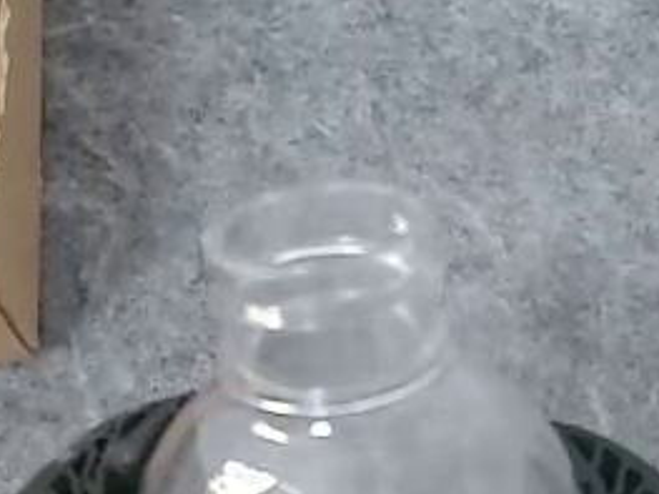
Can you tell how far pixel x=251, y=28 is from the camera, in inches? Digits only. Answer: 10.4
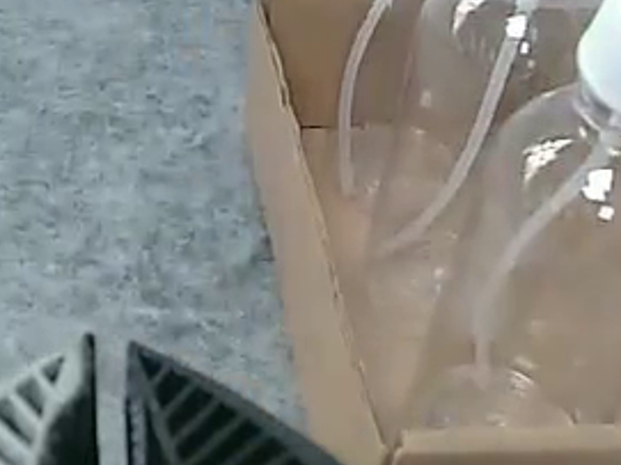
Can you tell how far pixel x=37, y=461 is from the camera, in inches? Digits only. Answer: 4.1
